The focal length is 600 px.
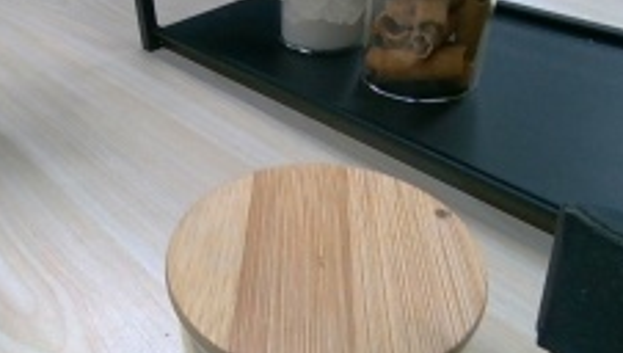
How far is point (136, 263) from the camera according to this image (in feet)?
0.886

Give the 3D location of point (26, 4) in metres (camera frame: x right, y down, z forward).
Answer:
(-0.277, -0.169, 0.546)

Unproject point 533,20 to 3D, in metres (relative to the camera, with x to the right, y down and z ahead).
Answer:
(0.163, -0.117, 0.486)

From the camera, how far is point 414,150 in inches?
13.20

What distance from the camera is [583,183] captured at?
334 mm

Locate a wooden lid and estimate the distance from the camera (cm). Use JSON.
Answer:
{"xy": [326, 304], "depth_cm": 12.8}

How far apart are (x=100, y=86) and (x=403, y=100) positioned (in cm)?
21.0

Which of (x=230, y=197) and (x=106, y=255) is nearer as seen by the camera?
(x=230, y=197)

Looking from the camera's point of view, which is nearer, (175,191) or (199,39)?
(175,191)

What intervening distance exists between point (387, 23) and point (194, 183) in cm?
14.2

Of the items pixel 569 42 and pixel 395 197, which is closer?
pixel 395 197

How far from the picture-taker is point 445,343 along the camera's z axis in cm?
12.2

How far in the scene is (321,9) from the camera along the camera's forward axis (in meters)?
0.408

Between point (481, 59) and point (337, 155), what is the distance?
105 mm

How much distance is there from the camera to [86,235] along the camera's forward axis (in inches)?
11.15

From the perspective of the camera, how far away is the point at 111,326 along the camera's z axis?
23.7 cm

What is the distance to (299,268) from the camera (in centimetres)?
13.6

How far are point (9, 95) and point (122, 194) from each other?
163 mm
